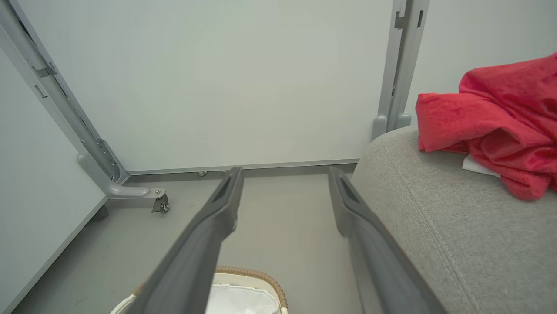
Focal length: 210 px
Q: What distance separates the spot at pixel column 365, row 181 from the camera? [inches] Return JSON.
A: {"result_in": 15.0}
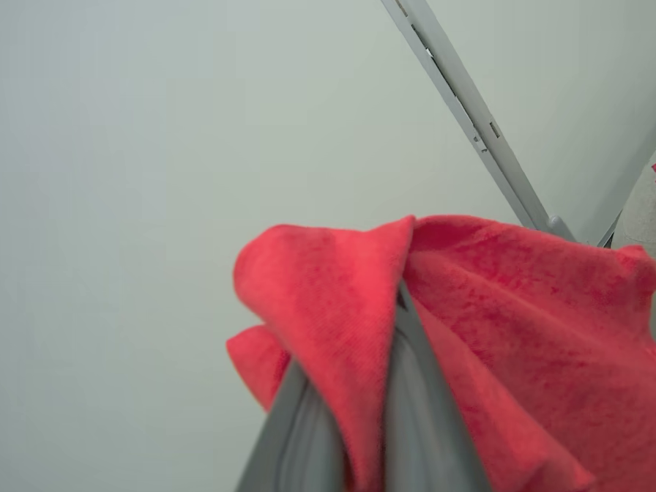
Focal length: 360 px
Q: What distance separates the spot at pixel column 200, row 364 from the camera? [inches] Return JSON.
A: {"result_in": 21.1}
